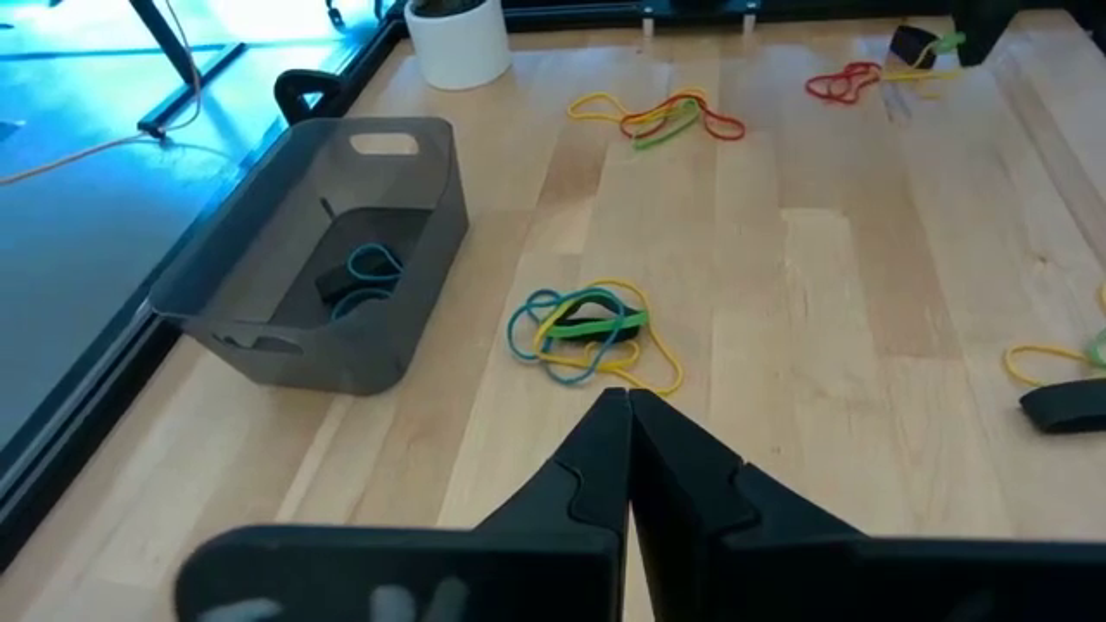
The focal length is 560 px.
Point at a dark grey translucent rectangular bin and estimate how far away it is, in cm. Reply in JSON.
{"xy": [332, 197], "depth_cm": 46.7}
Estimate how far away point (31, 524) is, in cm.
32.4
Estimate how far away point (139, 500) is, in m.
0.329
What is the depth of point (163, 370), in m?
0.392
